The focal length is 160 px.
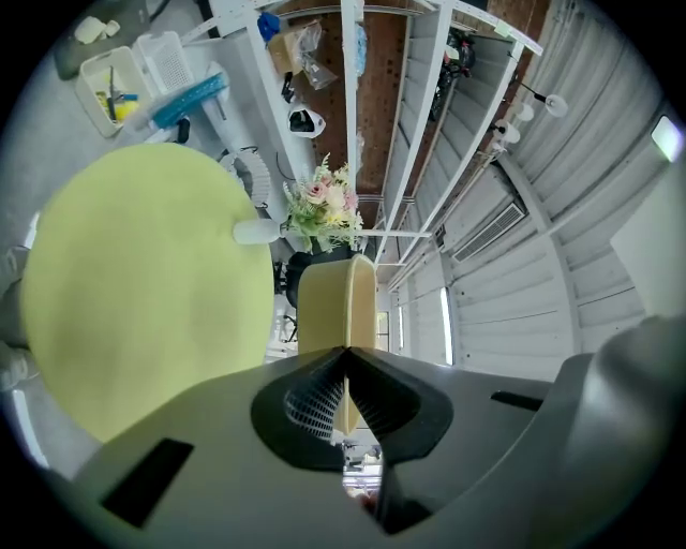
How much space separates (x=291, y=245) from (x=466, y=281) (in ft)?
9.938

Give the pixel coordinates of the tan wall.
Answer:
(339, 307)

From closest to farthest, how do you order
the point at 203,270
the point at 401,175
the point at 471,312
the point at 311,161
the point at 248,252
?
the point at 203,270
the point at 248,252
the point at 401,175
the point at 311,161
the point at 471,312

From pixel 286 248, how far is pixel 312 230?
94.74 inches

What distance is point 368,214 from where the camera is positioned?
2685mm

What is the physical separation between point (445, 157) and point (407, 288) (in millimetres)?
4354

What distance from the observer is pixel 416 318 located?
15.312ft

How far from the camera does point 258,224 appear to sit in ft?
1.165

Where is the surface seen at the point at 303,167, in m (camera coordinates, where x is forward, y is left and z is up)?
(1.298, 0.368, 0.937)

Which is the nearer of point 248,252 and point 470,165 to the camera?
point 248,252

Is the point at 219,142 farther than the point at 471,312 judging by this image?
No

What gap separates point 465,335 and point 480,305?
65.6cm

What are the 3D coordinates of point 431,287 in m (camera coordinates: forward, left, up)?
(3.862, -2.234, -0.434)

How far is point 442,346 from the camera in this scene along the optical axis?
122.04 inches

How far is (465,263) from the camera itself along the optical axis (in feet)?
8.204

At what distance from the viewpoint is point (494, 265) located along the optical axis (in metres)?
1.806

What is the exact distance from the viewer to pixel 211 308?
0.297m

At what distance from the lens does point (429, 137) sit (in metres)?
1.331
